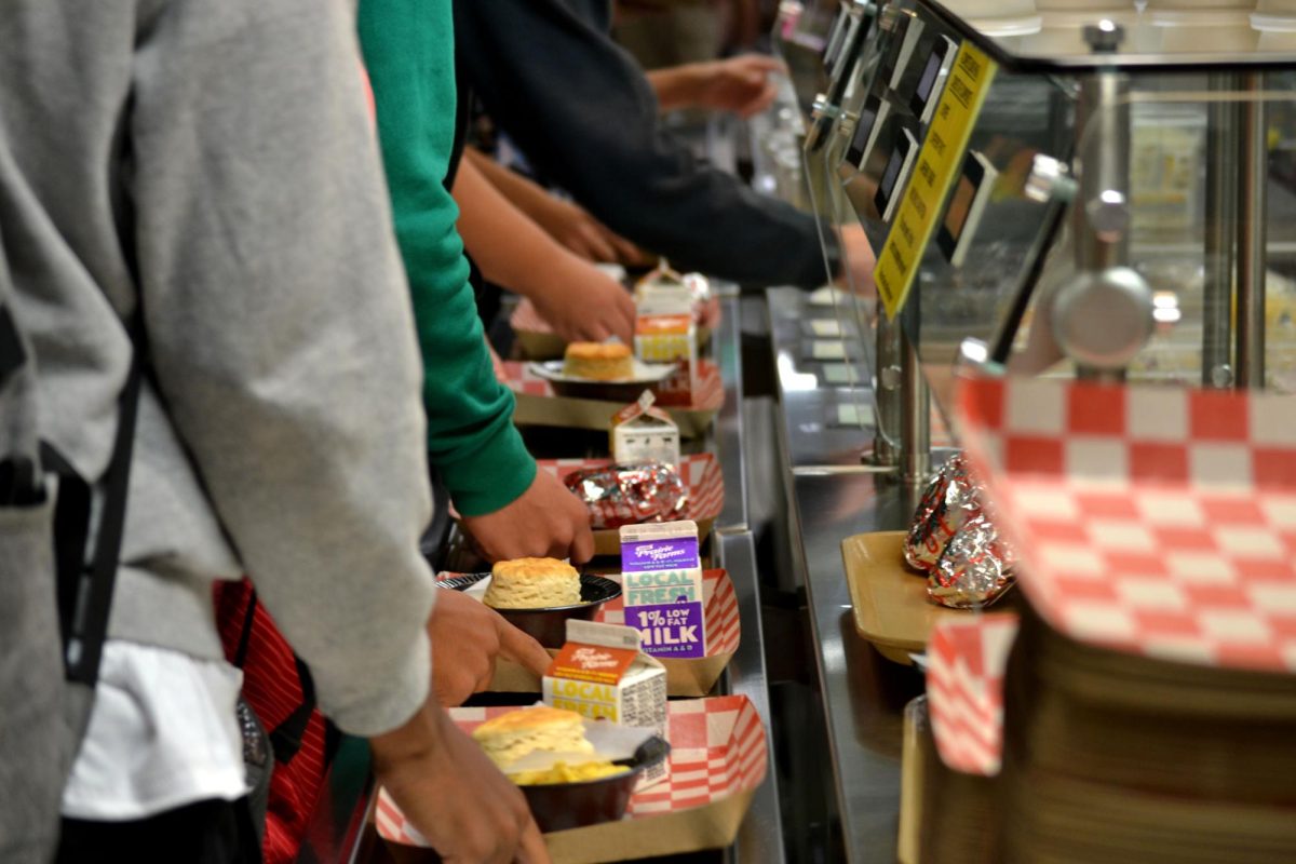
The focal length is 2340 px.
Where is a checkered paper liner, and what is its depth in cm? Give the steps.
Pixel: (693, 761)
Opposite edges: (375, 812), (764, 742)
Size in the image = √((764 - 375)² + (812 - 742)²) = 395 px
Actual size ≈ 24.9 cm
Distance = focal length · actual size / size in the image = 2340 · 24.9 / 395 = 147.5 cm
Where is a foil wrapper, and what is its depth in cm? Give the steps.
Pixel: (630, 494)
Opposite edges: (566, 486), (687, 496)
Size in the image = √((687 - 566)² + (496 - 486)²) = 121 px
Actual size ≈ 9.7 cm
Distance = focal length · actual size / size in the image = 2340 · 9.7 / 121 = 187.6 cm
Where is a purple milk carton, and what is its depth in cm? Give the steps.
Pixel: (663, 586)
Opposite edges: (652, 524), (675, 656)
Size in the image = √((675 - 652)² + (656 - 524)²) = 134 px
Actual size ≈ 9.2 cm
Distance = focal length · actual size / size in the image = 2340 · 9.2 / 134 = 160.7 cm
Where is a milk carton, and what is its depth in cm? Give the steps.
Pixel: (609, 682)
Opposite edges: (566, 624), (667, 770)
Size in the image = √((667 - 566)² + (770 - 624)²) = 178 px
Actual size ≈ 11.3 cm
Distance = focal length · actual size / size in the image = 2340 · 11.3 / 178 = 148.6 cm
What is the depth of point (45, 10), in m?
1.137
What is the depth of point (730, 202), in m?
2.475
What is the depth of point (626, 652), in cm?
151.6
